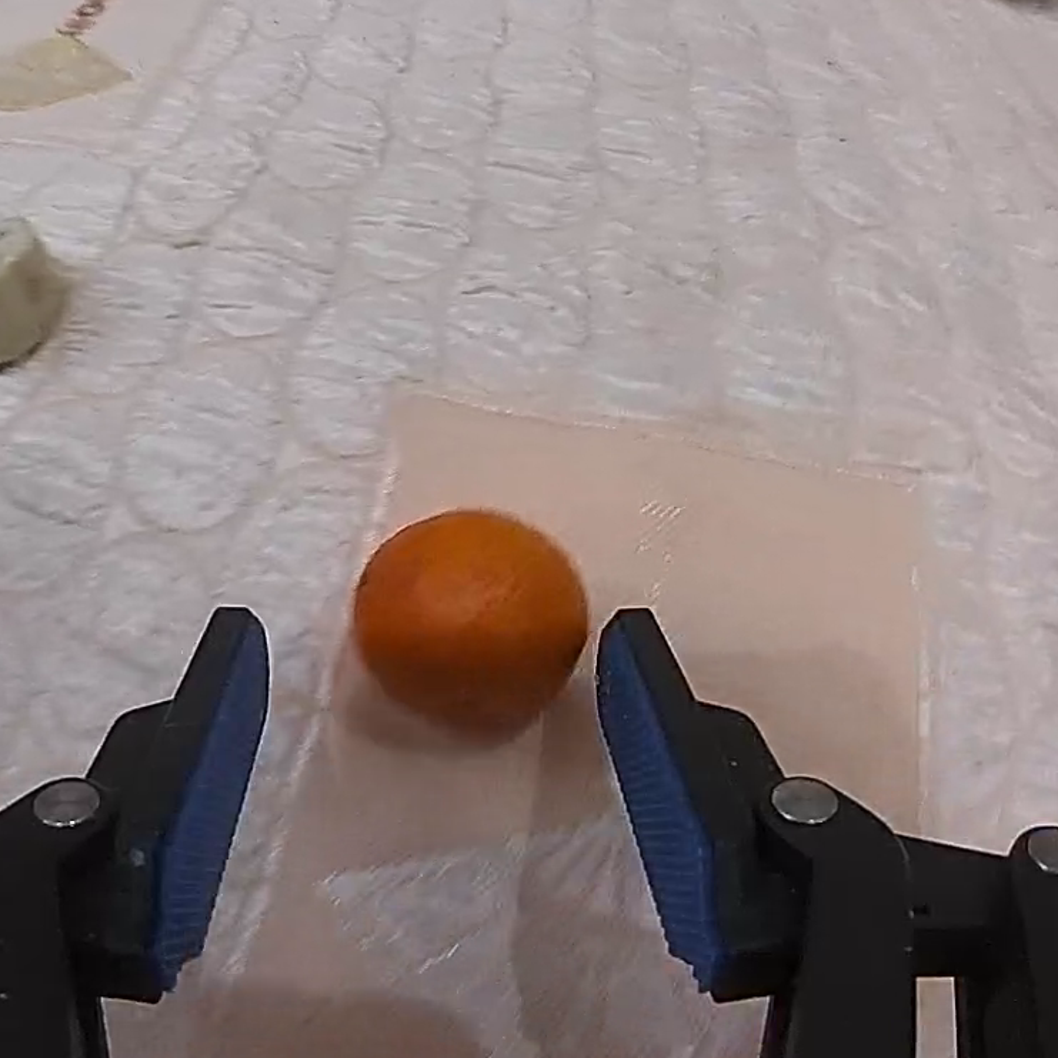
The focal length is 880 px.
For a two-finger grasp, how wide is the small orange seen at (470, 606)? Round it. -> roughly 0.03m
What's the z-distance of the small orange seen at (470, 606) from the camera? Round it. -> Depth: 0.11m.
